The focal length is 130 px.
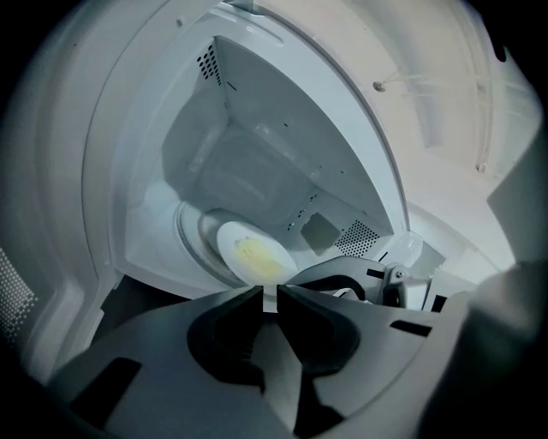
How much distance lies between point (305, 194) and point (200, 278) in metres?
0.341

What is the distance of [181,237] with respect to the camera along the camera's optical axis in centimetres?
14.6

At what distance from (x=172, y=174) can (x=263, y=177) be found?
215 millimetres

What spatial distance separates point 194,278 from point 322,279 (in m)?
0.141

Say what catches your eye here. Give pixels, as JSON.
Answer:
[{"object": "glass turntable", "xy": [190, 239]}, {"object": "white plate", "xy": [247, 253]}]

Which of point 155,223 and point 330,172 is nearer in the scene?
point 155,223

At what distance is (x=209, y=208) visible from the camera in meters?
0.245

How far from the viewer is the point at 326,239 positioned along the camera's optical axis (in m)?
0.266

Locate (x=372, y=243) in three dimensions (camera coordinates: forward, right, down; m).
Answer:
(0.187, 0.168, 0.036)

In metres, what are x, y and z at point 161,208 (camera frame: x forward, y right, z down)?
(0.143, -0.150, -0.018)

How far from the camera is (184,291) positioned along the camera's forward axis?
119mm

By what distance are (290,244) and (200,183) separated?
0.918 feet

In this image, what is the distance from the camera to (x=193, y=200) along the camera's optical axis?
0.228m

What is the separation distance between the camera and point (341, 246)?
23.1cm

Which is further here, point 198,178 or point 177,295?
point 198,178

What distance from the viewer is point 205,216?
0.214m

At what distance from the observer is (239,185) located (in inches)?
12.76

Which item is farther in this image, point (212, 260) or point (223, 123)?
point (223, 123)
